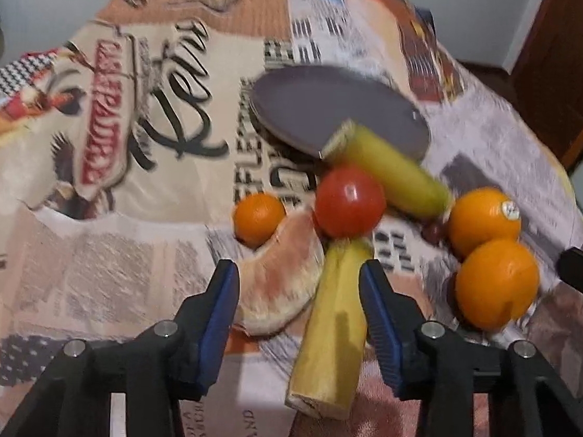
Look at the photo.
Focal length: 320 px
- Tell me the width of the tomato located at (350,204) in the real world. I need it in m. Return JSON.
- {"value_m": 0.044}
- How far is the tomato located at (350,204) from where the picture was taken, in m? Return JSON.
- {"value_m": 0.194}
